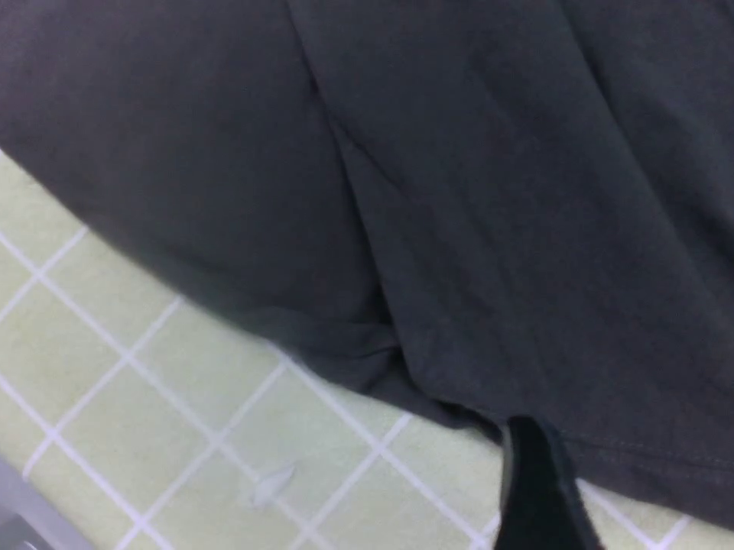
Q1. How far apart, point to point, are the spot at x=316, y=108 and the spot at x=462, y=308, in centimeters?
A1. 10

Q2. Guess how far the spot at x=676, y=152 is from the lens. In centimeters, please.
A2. 26

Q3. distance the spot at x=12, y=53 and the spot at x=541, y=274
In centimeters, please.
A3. 24

